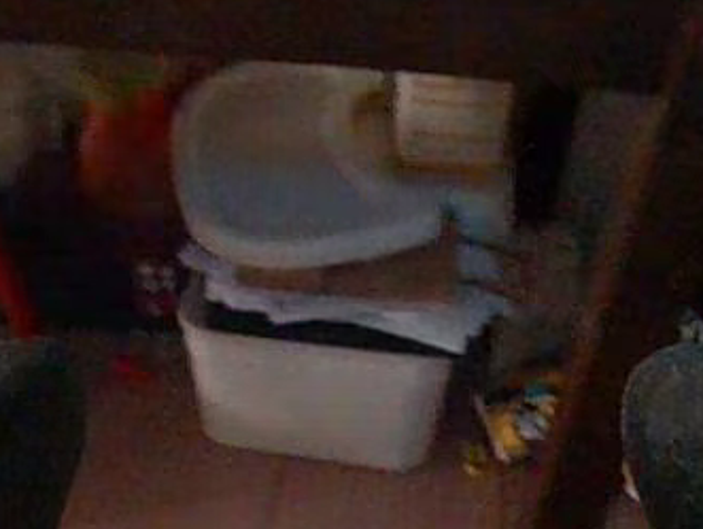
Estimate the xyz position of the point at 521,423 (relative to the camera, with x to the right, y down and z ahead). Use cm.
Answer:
(19.0, 18.0, 97.0)

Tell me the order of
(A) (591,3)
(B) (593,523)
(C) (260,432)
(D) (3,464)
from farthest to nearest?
(C) (260,432), (B) (593,523), (A) (591,3), (D) (3,464)

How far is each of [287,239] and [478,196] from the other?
0.794 feet

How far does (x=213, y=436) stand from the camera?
1081 mm

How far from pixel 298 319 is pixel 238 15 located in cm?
43.7

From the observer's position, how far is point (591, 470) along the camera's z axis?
28.34 inches

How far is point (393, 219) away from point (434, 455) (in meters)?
0.31

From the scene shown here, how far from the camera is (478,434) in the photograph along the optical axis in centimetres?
109.6

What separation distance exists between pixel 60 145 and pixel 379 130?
0.41 metres

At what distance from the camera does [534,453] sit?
3.283 ft

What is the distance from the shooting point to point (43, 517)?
81 millimetres

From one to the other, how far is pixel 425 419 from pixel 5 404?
0.94m

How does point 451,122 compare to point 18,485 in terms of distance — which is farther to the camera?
point 451,122

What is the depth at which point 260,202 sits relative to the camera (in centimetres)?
99.1

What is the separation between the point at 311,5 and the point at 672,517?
461 millimetres

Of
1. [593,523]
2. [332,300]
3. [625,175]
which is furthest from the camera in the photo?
[332,300]

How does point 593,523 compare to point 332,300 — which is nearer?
point 593,523

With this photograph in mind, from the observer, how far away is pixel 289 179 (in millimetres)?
1032

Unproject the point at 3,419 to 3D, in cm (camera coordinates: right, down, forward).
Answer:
(-3.1, 1.4, 7.5)

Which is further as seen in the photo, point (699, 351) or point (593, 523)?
point (593, 523)

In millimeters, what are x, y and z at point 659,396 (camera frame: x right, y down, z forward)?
(34, 15, 96)

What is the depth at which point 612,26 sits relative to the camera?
497 millimetres

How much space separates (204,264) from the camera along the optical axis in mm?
949
